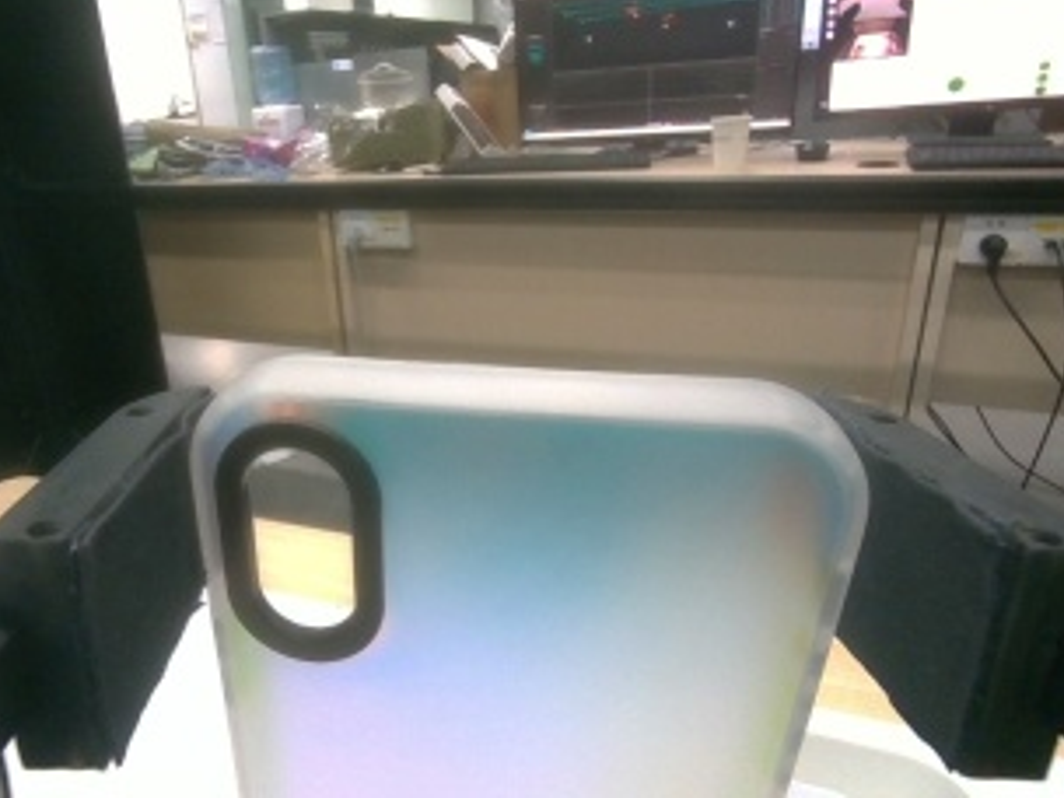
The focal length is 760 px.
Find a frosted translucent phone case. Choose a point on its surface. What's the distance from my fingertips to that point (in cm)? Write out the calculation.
Where the fingertips would meet: at (486, 438), depth: about 11.2 cm
Frosted translucent phone case: at (610, 519), depth: about 7.7 cm
Forward = object depth - fingertip depth = 7.7 - 11.2 = -3.5 cm
Right of the fingertips: about 1.0 cm
Down from the fingertips: about 0.6 cm
Total distance = sqrt(forward^2 + right^2 + down^2) = sqrt((-3.5)^2 + 1.0^2 + 0.6^2) = 3.7 cm
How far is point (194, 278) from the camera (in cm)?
196.5
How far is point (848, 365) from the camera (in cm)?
145.6
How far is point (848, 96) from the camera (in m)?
1.64
